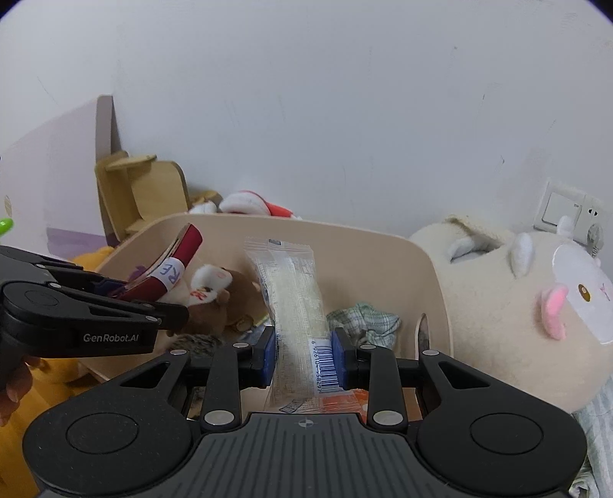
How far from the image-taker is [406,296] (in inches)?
10.29

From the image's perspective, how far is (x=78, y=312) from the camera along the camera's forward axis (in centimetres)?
9.8

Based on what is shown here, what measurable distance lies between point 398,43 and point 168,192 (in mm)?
415

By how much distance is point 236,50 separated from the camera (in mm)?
320

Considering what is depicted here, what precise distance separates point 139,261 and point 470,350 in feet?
1.072

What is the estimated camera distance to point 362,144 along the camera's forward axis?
1.212 feet

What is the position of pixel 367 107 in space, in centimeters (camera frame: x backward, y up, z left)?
(-33.6, 21.8, -8.2)

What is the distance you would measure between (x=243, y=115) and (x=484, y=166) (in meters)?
0.364

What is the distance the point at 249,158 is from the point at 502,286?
393 mm

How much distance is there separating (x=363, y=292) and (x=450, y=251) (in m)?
0.120

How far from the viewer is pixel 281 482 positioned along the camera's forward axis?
0.040m

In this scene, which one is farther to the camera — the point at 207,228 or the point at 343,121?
the point at 343,121

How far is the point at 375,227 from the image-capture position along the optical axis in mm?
440

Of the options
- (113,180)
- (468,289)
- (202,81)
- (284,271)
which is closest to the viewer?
(284,271)

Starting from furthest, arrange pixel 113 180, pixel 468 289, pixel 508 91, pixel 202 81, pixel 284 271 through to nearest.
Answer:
pixel 113 180, pixel 202 81, pixel 508 91, pixel 468 289, pixel 284 271

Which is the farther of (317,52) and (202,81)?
(202,81)

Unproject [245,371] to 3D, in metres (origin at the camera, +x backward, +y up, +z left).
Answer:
(-0.090, -0.034, 0.020)

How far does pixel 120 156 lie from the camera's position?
17.59 inches

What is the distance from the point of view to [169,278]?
18.9cm

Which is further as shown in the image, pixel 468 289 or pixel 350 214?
pixel 350 214

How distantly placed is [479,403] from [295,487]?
0.159 ft

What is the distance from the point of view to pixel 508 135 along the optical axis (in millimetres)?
292

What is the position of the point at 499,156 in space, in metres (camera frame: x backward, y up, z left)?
(-0.315, 0.159, -0.272)
